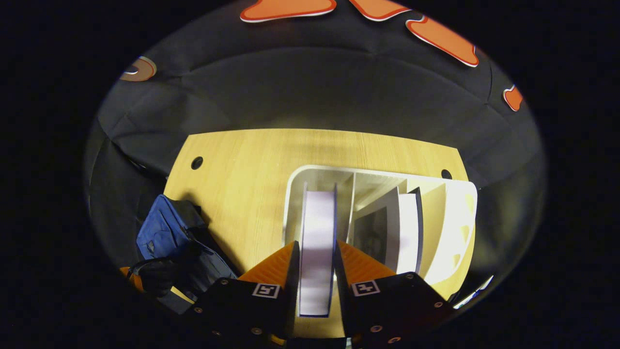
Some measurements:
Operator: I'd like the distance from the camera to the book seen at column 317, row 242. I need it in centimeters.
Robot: 13.6 centimeters
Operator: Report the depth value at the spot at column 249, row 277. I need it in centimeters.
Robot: 7.7 centimeters
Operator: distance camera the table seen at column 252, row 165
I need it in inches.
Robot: 15.8 inches
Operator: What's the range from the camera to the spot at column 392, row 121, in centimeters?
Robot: 34.7 centimeters
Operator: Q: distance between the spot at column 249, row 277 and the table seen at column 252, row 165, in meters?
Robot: 0.364 meters
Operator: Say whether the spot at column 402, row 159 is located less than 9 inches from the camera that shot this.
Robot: no
